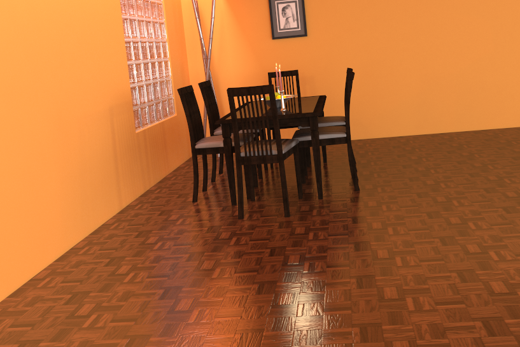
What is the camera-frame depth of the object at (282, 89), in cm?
393.5
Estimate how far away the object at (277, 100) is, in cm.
421.3
